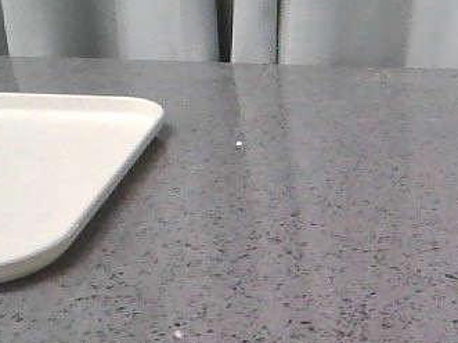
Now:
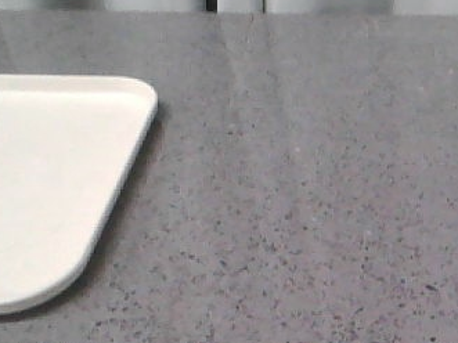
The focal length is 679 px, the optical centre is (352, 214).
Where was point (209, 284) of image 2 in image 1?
[205, 268]
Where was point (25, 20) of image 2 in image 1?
[39, 63]
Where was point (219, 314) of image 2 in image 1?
[214, 294]
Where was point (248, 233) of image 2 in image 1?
[250, 226]
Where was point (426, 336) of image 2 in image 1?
[448, 319]
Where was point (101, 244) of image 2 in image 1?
[90, 232]
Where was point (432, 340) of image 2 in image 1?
[454, 322]
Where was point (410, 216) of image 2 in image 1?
[426, 217]
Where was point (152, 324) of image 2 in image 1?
[138, 301]
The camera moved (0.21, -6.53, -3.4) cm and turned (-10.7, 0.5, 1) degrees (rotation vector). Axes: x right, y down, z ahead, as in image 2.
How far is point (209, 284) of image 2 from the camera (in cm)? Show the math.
In image 1: (205, 268)
Lens distortion: small
Corrected for the turn = (205, 268) rotated by (10.7, -0.5, -1) degrees = (198, 143)
Disparity in y = 143 - 284 = -141 px
Pixels from centre = 143 - 214 = -71 px
Depth = (focal length * move down - pixels from centre * move ahead) / disparity = (679 * (-6.53) - (-71) * (-3.4)) / (-141) = (-4433.87 - 241.4) / (-141) = -4675.27 / (-141) = 33.2 cm
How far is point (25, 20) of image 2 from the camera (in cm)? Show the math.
In image 1: (39, 63)
Lens distortion: small
Corrected for the turn = (39, 63) rotated by (10.7, -0.5, -1) degrees = (8, -72)
Disparity in y = -72 - 20 = -92 px
Pixels from centre = -72 - 214 = -286 px
Depth = (focal length * move down - pixels from centre * move ahead) / disparity = (679 * (-6.53) - (-286) * (-3.4)) / (-92) = (-4433.87 - 972.4) / (-92) = -5406.27 / (-92) = 58.8 cm
